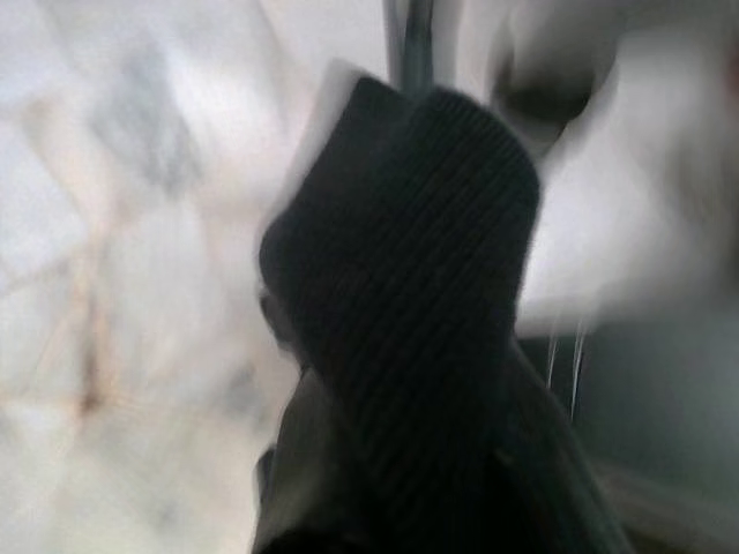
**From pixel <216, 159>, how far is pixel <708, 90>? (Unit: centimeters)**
~88.4 cm

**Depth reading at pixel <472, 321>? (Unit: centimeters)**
~7.8 cm

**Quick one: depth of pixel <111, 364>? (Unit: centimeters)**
~73.0 cm

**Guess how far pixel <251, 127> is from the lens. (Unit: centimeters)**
~75.2 cm

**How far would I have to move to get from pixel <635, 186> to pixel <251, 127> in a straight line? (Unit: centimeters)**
~67.8 cm

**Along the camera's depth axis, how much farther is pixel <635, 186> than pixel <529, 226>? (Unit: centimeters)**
~75.8 cm

